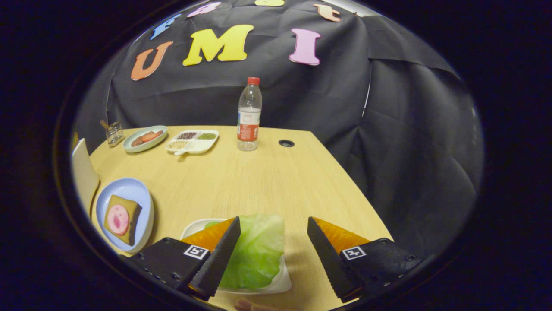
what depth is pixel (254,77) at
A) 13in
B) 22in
B)
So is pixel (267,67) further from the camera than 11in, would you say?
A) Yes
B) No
A)
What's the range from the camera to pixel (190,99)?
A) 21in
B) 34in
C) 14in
A)
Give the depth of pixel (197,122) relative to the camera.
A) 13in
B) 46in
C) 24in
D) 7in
C)
